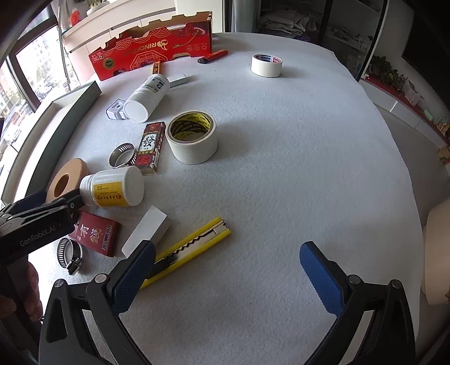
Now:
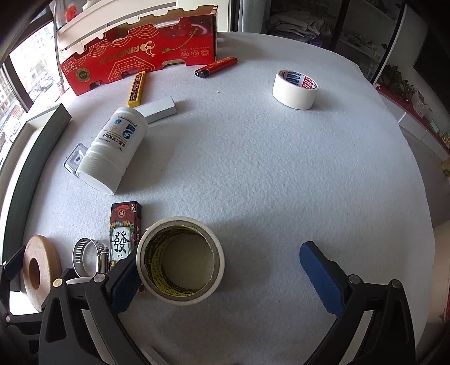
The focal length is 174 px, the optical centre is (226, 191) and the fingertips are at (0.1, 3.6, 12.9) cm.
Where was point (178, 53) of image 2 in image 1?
[185, 48]
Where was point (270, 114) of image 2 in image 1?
[248, 79]
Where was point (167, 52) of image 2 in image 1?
[177, 47]
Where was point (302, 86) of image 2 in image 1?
[272, 64]
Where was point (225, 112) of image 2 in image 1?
[219, 79]
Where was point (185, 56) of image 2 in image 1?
[190, 50]
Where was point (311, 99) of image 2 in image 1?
[277, 70]
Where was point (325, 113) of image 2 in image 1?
[290, 79]
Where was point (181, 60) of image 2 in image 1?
[187, 53]
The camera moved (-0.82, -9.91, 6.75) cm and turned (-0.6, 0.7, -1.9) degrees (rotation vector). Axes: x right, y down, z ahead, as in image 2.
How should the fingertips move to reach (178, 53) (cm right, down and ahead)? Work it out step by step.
In image 1: (185, 48)
Lens distortion: too large to triangulate
Estimated depth: about 19.2 cm
Right of the camera: about -7.3 cm
Down from the camera: about -20.9 cm
Offset = (right, down, depth) - fingertips = (-7.3, -20.9, 19.2) - (0.1, 3.6, 12.9) = (-7.4, -24.5, 6.3) cm
Between the fingers? no
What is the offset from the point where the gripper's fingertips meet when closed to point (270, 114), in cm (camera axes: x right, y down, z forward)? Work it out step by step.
In image 1: (248, 79)
Lens distortion: too large to triangulate
Estimated depth: about 16.6 cm
Right of the camera: about 4.5 cm
Down from the camera: about -8.2 cm
Offset = (right, down, depth) - fingertips = (4.5, -8.2, 16.6) - (0.1, 3.6, 12.9) = (4.4, -11.8, 3.7) cm
Between the fingers? no
